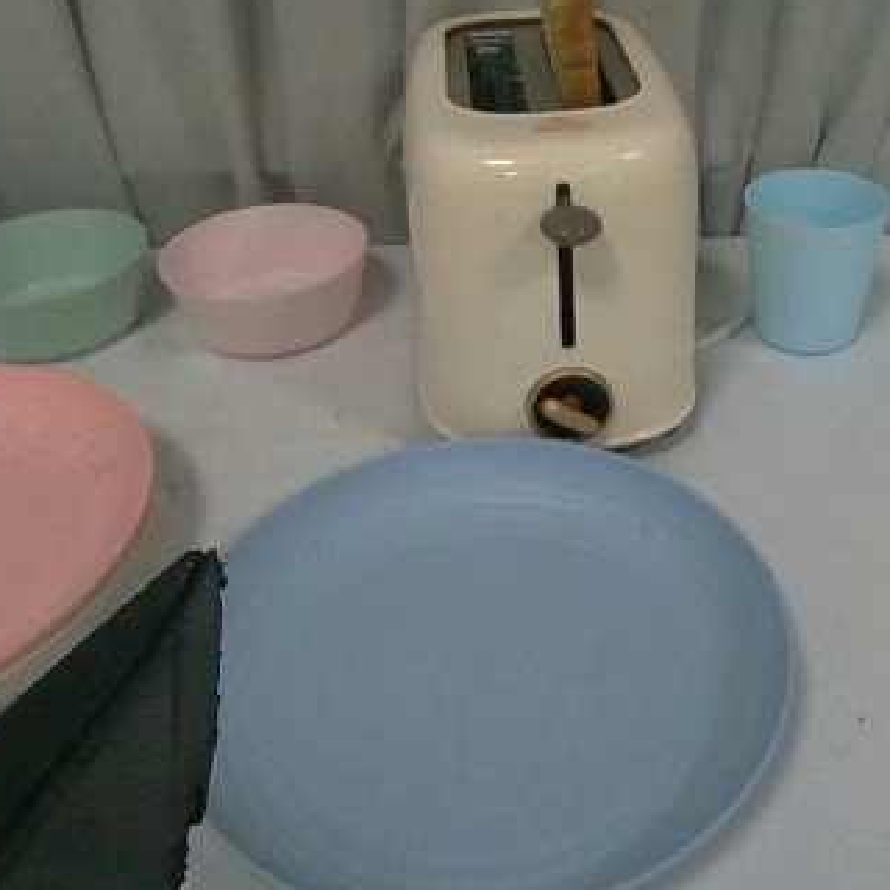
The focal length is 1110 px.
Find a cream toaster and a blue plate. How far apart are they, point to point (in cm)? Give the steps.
Cream toaster: at (554, 218), depth ~ 44.7 cm
Blue plate: at (504, 677), depth ~ 41.1 cm
Gap in the image plane ~ 17.4 cm
Depth gap = 44.7 - 41.1 = 3.6 cm
Straight-line distance = sqrt(gap in the image plane**2 + depth gap**2) = sqrt(17.4**2 + 3.6**2) = 17.8 cm
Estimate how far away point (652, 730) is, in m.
0.388
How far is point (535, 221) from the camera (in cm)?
45.8
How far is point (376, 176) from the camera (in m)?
0.683
